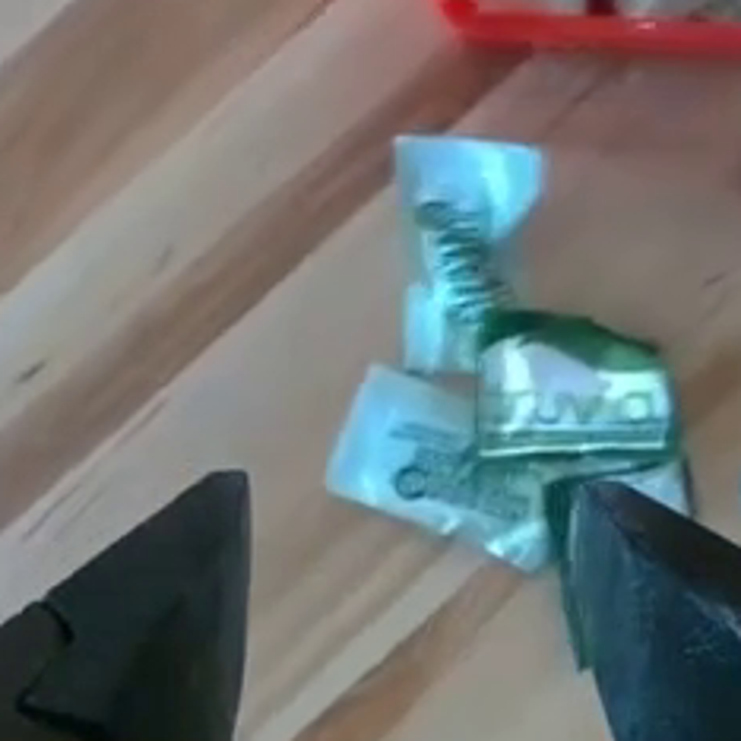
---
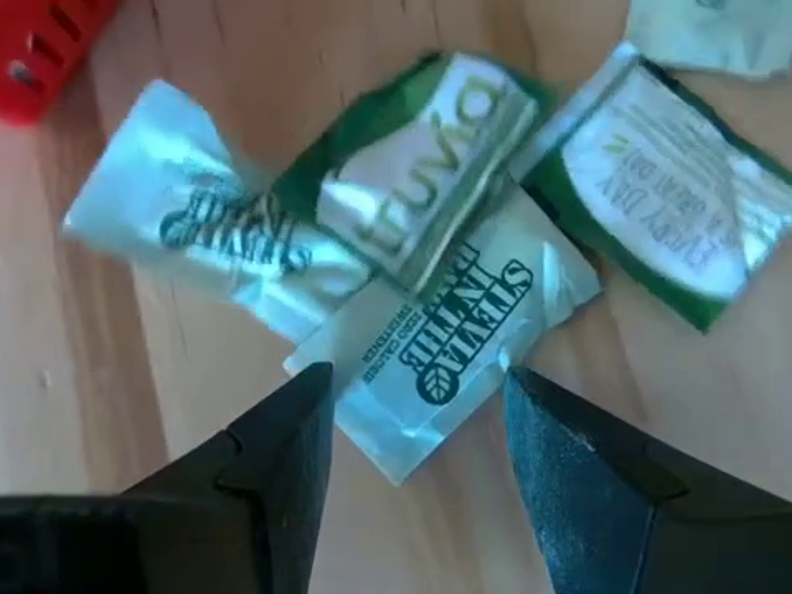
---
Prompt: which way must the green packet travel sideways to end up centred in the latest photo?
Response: left

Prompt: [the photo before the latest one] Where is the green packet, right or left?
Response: right

